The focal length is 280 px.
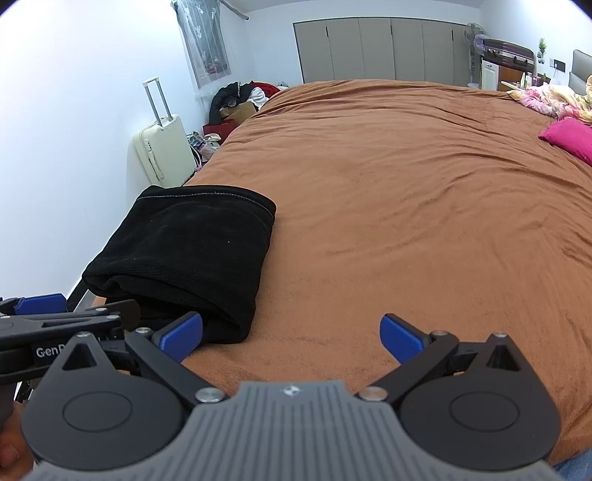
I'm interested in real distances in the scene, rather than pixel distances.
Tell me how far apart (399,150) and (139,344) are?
0.601 meters

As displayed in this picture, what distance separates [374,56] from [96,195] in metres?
3.124

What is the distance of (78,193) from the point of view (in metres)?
1.161

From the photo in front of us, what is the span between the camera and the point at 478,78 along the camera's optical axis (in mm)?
2069

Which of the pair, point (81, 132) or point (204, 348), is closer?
point (204, 348)

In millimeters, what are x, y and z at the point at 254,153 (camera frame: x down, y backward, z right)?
(-224, -627, -95)

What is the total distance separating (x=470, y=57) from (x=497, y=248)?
10.789 ft

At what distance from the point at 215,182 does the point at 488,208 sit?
0.515 m

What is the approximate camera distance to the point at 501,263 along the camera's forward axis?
0.274 meters

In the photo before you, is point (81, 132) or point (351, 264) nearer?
point (351, 264)

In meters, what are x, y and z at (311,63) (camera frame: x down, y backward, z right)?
(-2.246, -2.825, 0.215)

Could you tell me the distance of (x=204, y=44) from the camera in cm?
196.0

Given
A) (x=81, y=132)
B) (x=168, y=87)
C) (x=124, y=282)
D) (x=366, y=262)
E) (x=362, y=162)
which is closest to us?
(x=124, y=282)

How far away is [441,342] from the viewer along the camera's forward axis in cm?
7.8

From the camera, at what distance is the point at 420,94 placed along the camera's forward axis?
90.4cm

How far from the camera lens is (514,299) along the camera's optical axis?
234 mm

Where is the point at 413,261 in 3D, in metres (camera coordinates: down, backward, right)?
(0.017, -0.306, 0.141)

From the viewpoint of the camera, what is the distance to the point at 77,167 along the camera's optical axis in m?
1.120

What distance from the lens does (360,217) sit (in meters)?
0.384

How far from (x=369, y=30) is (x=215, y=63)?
1783 mm

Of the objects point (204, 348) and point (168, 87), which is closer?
point (204, 348)

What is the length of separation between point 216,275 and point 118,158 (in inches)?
64.74

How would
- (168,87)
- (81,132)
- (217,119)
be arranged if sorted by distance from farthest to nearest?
(217,119) → (168,87) → (81,132)
